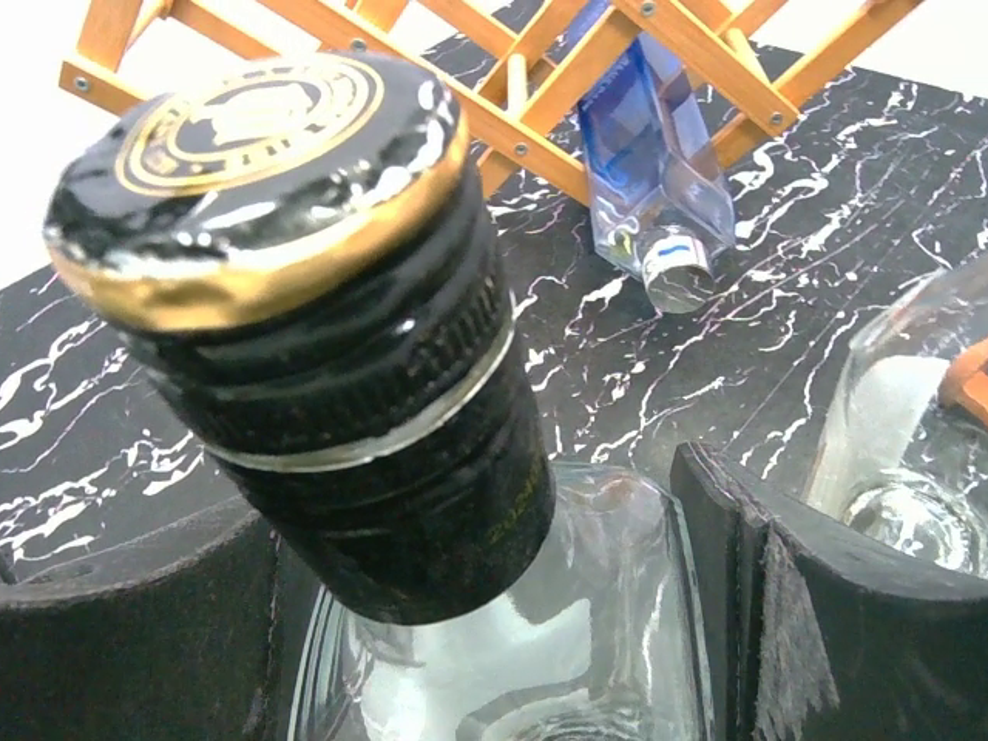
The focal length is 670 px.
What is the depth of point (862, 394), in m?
0.215
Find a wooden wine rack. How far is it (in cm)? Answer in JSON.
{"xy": [517, 104], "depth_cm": 41.3}
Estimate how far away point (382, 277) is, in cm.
6.1
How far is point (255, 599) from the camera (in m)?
0.092
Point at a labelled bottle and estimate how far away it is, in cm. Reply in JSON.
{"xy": [659, 196], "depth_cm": 34.3}
